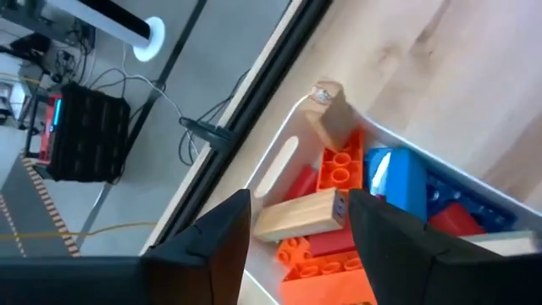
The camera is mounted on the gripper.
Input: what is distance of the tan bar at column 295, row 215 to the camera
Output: about 20.0 centimeters
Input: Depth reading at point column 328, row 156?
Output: about 22.3 centimeters
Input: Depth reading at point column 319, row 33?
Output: about 28.2 centimeters
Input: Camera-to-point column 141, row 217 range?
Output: about 166.2 centimeters
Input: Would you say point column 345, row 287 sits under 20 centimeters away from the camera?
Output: yep
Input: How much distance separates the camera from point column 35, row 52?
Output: about 257.5 centimeters
